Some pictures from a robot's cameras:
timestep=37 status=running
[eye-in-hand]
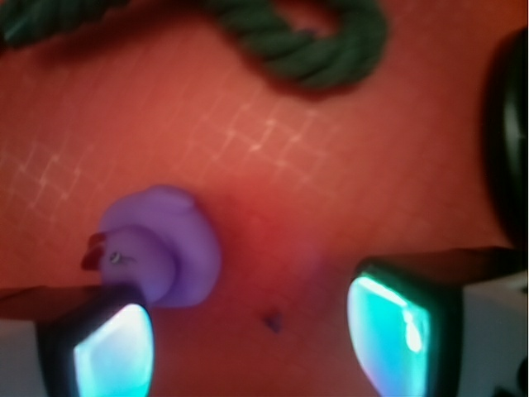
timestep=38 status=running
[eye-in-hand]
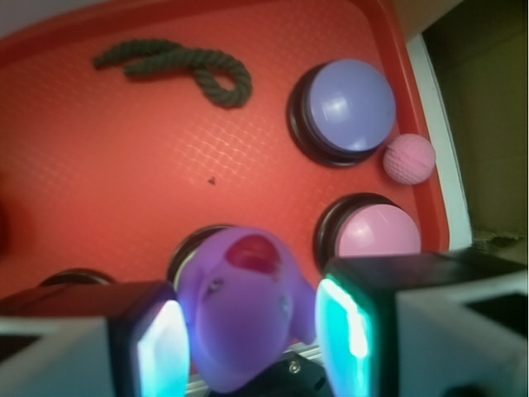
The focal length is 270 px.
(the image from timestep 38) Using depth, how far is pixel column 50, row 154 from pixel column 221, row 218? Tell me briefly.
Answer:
Measured point to point, pixel column 50, row 154 and pixel column 221, row 218 are 14.6 cm apart.
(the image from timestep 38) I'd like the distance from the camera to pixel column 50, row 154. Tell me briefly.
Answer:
In camera coordinates, pixel column 50, row 154 has a depth of 20.8 cm.
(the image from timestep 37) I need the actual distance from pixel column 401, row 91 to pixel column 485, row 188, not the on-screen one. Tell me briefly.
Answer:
From pixel column 401, row 91 to pixel column 485, row 188 it is 3.9 cm.
